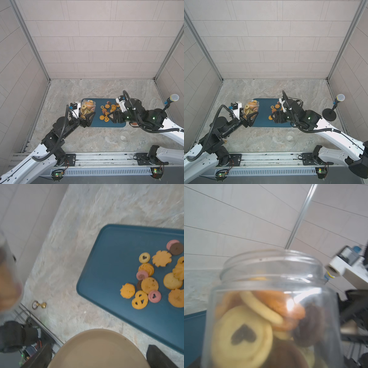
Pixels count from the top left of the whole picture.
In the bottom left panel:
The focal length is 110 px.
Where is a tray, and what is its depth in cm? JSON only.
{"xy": [109, 264], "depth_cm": 38.0}
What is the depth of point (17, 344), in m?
0.351
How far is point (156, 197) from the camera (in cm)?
35.7
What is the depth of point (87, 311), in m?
0.386
